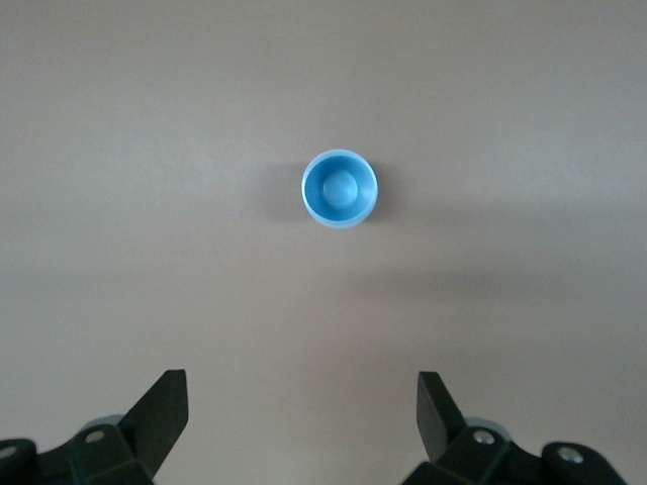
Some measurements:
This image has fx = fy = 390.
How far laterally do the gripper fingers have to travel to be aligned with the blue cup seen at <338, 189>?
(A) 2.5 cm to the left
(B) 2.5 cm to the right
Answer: (B) 2.5 cm to the right
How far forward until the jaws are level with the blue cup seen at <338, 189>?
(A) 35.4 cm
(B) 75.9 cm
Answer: (A) 35.4 cm
